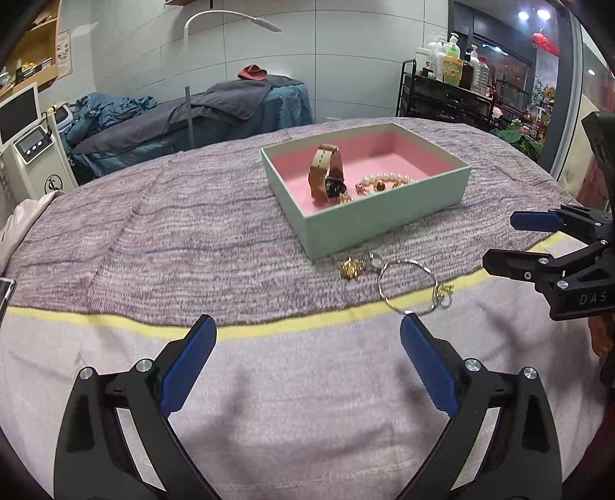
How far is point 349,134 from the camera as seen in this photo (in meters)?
0.287

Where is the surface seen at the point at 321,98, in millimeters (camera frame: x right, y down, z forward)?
(87, -885, 1198)

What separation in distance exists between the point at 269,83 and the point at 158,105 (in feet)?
3.669

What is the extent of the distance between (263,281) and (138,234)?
0.174 meters

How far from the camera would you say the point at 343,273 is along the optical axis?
0.607 feet

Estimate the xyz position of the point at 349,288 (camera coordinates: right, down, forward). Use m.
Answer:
(0.033, 0.031, 0.177)

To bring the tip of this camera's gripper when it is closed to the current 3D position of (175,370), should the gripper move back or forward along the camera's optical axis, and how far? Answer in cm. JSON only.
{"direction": "back", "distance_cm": 6.4}

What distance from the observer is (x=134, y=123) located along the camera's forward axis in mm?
861

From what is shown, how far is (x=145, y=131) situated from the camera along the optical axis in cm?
79.0

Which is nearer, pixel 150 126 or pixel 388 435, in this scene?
pixel 388 435

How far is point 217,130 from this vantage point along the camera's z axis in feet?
2.417

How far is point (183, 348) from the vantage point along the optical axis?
3.10 inches

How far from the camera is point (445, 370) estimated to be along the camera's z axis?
6.5 centimetres

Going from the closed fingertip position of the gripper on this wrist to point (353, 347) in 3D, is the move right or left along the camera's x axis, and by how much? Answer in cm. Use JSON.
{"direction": "right", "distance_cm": 3.1}

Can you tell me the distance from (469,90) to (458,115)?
0.143m

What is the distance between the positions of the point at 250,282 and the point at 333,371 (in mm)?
97

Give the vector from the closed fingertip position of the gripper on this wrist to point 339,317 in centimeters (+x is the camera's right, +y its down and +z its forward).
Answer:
(2.3, 1.4, 3.0)

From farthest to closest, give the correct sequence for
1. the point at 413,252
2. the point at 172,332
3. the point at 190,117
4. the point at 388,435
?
1. the point at 190,117
2. the point at 413,252
3. the point at 172,332
4. the point at 388,435

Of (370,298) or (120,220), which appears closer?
(370,298)

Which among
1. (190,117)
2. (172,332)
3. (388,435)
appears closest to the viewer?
(388,435)

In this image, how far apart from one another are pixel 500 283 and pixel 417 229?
9.8 cm

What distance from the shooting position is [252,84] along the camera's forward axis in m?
0.721

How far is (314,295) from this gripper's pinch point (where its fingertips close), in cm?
4.5

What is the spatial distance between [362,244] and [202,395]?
0.578ft

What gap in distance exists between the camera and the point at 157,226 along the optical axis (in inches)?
9.36

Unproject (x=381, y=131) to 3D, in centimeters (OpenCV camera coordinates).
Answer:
(10.8, -16.8, 29.9)
